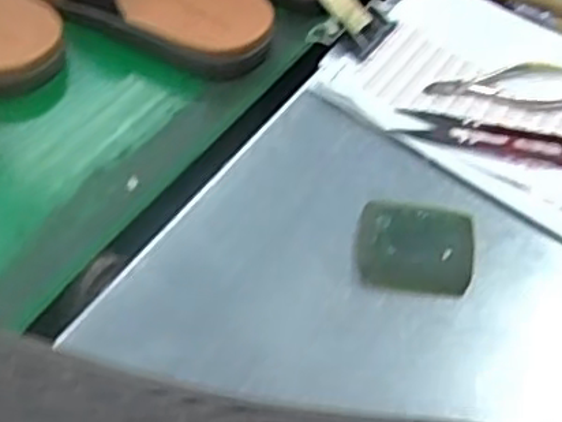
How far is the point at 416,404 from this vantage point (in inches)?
16.82

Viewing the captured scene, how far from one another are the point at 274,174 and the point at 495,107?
0.516 ft

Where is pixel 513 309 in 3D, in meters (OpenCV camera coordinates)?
(0.129, 0.055, 0.468)

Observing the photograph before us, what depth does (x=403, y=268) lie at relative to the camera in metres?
0.470

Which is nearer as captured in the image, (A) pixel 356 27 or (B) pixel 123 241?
(B) pixel 123 241

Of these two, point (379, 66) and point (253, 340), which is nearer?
point (253, 340)

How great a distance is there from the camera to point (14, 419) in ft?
0.827

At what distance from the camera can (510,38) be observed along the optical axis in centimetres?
60.1

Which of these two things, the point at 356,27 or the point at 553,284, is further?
the point at 356,27

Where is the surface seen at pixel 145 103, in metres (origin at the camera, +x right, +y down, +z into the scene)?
(-0.094, -0.075, 0.590)

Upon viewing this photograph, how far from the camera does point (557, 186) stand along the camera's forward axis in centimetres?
51.5

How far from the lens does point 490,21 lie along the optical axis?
2.017 feet

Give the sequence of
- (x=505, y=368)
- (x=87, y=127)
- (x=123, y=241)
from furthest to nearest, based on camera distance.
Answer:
(x=87, y=127) → (x=123, y=241) → (x=505, y=368)

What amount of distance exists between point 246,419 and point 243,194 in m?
0.250

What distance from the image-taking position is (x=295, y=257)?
0.489 m

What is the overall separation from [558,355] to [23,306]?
0.970 ft

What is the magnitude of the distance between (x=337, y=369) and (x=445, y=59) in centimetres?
25.4

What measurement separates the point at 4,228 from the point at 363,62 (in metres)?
0.258

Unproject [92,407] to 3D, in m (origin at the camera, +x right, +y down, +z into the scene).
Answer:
(-0.057, 0.059, 0.261)

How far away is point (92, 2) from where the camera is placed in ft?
2.032

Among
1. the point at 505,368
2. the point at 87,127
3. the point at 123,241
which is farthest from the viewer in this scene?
the point at 87,127

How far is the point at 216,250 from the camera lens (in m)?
0.486

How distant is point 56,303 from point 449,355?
22.4 cm
